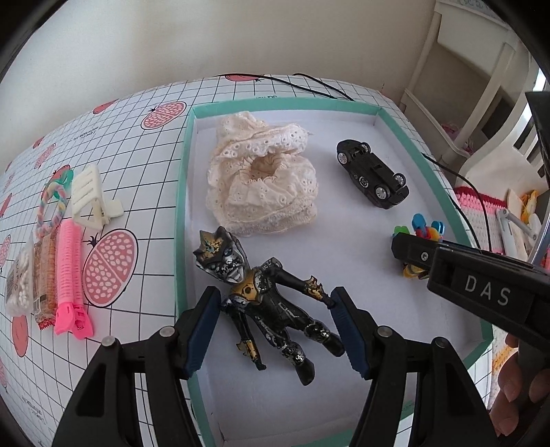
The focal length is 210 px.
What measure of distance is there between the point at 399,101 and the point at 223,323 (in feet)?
1.855

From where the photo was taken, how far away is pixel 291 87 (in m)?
0.269

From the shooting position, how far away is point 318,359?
0.117 metres

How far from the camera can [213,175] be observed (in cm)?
14.3

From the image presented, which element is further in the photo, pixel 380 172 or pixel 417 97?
pixel 417 97

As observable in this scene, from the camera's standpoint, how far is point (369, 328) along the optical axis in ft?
0.248

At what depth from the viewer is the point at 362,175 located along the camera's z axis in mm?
157

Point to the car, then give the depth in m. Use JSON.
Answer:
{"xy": [373, 174], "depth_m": 0.155}

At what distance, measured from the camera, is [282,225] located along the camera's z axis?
0.137m

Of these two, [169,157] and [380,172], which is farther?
[169,157]

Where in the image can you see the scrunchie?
(261, 179)

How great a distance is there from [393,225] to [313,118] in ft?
0.494

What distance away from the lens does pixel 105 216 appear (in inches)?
5.26

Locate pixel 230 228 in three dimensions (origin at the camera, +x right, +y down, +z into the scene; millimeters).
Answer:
(-29, -5, 139)

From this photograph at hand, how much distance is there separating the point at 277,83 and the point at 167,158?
22.0 cm

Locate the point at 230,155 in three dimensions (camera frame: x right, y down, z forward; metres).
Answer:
(-0.029, -0.055, 0.134)

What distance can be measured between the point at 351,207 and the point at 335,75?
1.207ft

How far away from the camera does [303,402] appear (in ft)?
0.338

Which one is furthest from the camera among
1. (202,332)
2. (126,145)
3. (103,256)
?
(126,145)

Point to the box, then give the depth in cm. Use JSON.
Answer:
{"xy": [182, 193], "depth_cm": 13.8}
